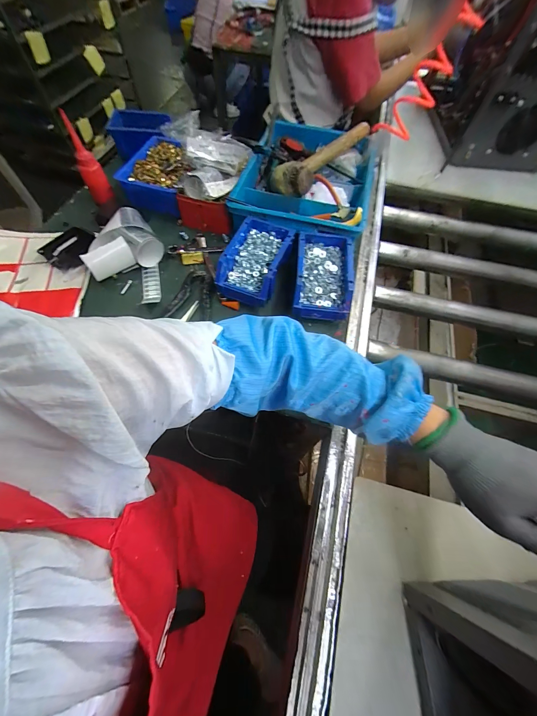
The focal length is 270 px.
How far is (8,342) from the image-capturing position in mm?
136

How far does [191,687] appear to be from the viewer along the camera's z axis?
42.9 cm

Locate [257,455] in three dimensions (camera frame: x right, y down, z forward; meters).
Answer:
(-0.033, 0.303, 0.834)

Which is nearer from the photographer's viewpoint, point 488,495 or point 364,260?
point 488,495

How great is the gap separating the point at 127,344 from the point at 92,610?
0.548ft

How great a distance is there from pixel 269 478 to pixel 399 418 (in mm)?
651

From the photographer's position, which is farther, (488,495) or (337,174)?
(337,174)

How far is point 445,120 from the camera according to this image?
93.4cm

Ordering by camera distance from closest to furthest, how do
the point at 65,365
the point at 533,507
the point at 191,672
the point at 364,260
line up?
the point at 65,365 < the point at 533,507 < the point at 191,672 < the point at 364,260

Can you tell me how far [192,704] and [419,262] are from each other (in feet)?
3.14

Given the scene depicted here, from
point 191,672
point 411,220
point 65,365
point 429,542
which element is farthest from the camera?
point 411,220

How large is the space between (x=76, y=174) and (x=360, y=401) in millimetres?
2469

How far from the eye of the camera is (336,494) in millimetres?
406

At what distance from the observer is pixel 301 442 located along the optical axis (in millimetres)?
805

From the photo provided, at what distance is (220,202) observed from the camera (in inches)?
21.81

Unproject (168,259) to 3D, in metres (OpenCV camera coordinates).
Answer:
(-0.212, -0.210, 0.570)

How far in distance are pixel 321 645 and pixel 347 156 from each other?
91.1 centimetres

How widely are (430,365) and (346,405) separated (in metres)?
0.34

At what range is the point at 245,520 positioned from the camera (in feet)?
1.56

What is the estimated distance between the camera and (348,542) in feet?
1.22

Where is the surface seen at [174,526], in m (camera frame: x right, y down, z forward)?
(-0.153, 0.274, 0.436)

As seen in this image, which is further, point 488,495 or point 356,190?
point 356,190

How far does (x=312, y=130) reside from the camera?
0.70 metres
